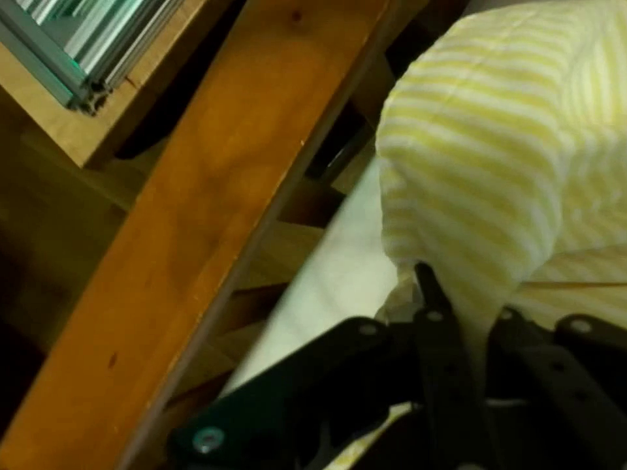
Find the wooden footboard and give the pixel. (198, 228)
depth of point (230, 45)
I need it in mm. 240
